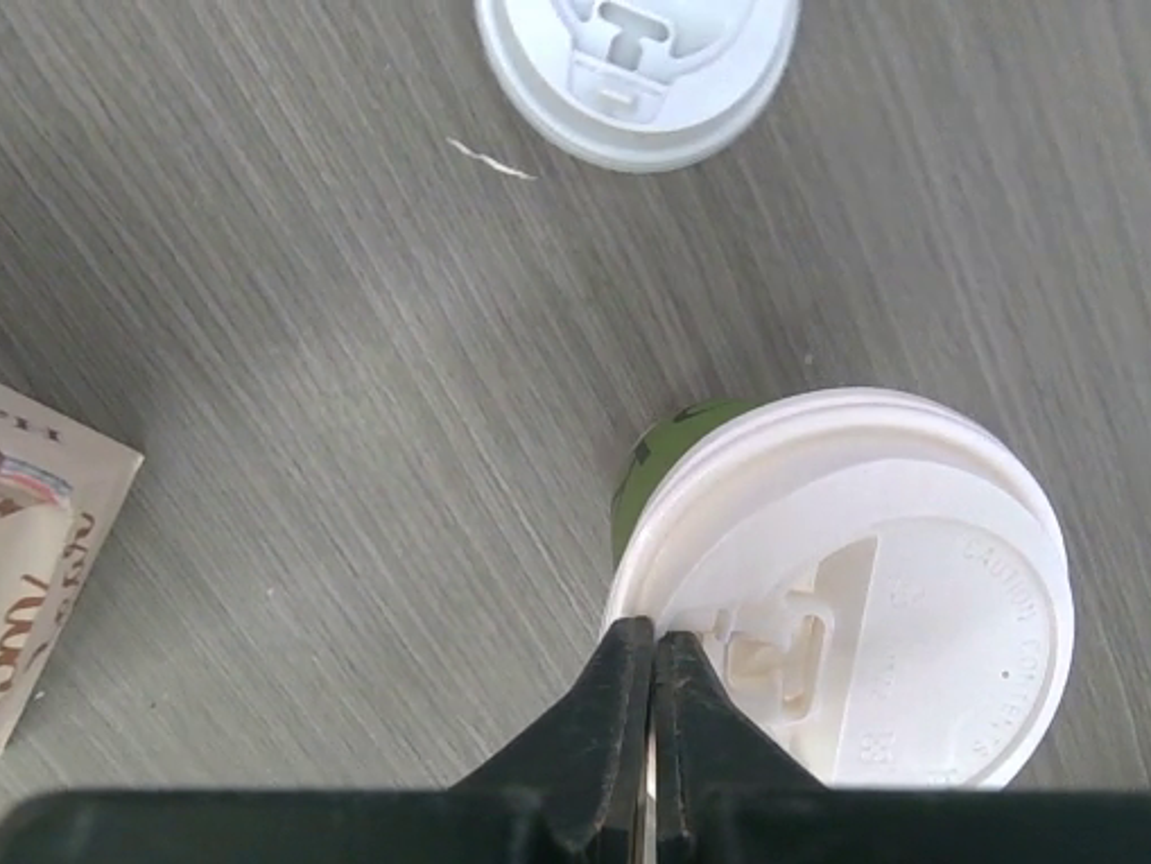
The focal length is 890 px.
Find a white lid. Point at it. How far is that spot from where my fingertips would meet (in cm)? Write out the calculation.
Where the fingertips would meet: at (651, 649), depth ≈ 14.9 cm
White lid: at (643, 84), depth ≈ 23.5 cm
Ahead = object depth - fingertip depth = 23.5 - 14.9 = 8.6 cm
Right of the fingertips ≈ -0.4 cm
Down from the fingertips ≈ -14.0 cm
Total distance = sqrt(ahead^2 + right^2 + down^2) = sqrt(8.6^2 + (-0.4)^2 + (-14.0)^2) = 16.4 cm
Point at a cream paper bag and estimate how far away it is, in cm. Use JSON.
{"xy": [68, 473], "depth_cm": 25.6}
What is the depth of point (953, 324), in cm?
28.8
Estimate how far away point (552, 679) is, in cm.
30.1
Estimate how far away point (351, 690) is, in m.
0.290
